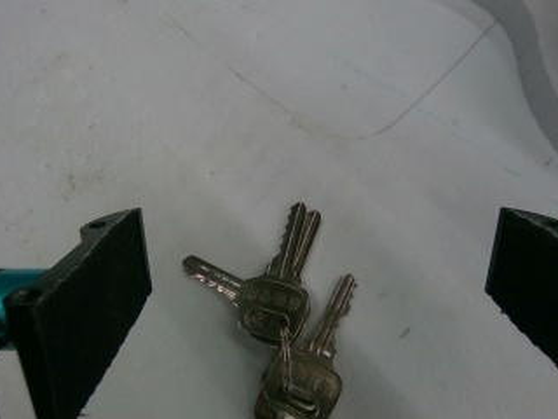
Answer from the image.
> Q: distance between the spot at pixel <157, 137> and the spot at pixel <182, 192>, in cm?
roughly 3 centimetres
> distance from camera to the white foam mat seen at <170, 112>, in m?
roughly 0.18 metres
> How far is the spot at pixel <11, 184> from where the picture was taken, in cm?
roughly 17 centimetres
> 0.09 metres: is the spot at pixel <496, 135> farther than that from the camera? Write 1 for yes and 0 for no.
1
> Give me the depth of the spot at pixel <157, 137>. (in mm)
roughly 175 millimetres
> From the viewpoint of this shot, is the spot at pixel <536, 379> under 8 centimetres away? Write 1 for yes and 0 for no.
0
